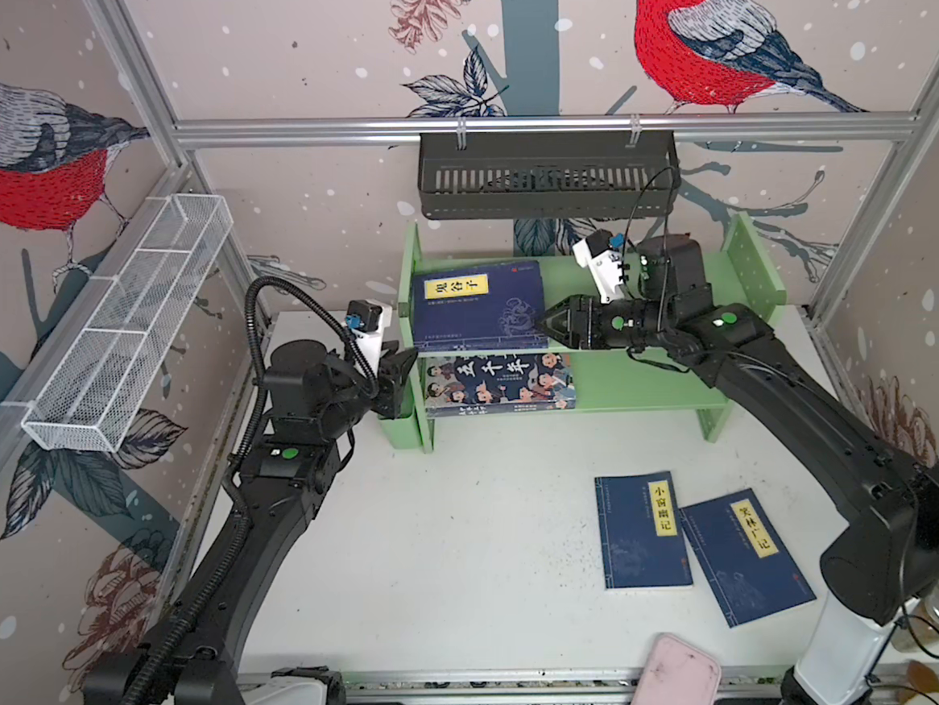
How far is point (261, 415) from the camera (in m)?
0.604
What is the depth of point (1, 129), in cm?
66.2
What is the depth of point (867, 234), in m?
1.091
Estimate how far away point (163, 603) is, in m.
0.903
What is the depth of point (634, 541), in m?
0.901
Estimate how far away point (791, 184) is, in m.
1.044
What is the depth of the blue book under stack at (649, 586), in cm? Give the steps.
True size ≈ 12.7 cm
Opposite edges: (606, 589), (692, 584)
Size in the image = √((692 - 606)² + (589 - 584)²) = 86 px
Focal length ≈ 590 px
Distance = focal length × true size / size in the image = 590 × 12.7 / 86 = 87.1 cm
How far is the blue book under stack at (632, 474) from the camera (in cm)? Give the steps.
True size ≈ 12.6 cm
Opposite edges: (593, 477), (670, 470)
Size in the image = √((670 - 593)² + (477 - 470)²) = 77 px
Distance = focal length × true size / size in the image = 590 × 12.6 / 77 = 96.5 cm
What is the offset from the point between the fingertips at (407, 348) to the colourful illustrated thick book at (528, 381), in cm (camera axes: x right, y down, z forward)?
16.8, 4.9, 13.3
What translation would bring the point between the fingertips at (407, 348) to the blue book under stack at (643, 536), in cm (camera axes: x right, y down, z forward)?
34.7, 28.9, 11.8
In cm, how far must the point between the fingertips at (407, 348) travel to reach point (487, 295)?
13.7
